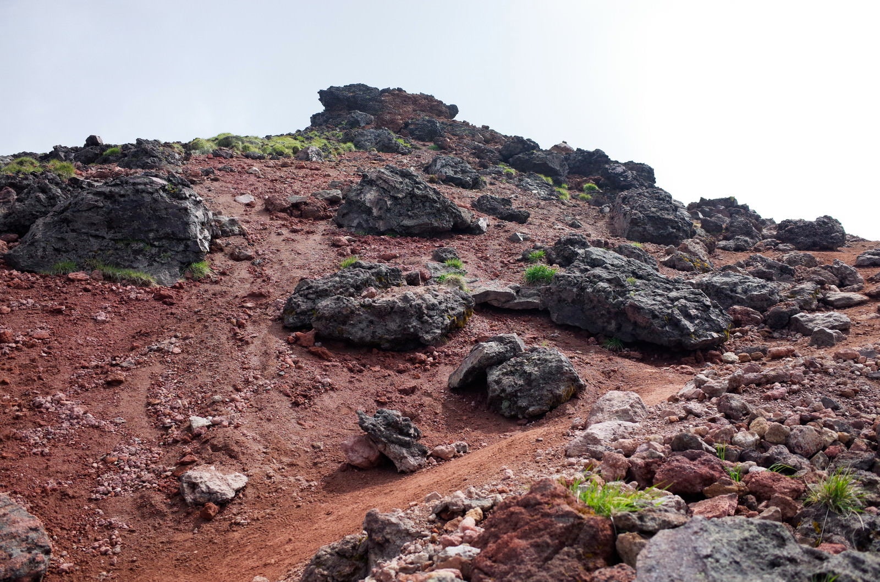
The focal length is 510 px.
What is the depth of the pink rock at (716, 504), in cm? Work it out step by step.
Opposite edges: (690, 511), (737, 502)
Actual size ≈ 31.1 cm
Size in pixels = √((737 - 690)² + (511 - 502)²) = 48 px
Depth = focal length × actual size / size in pixels = 510 × 31.1 / 48 = 330.4 cm
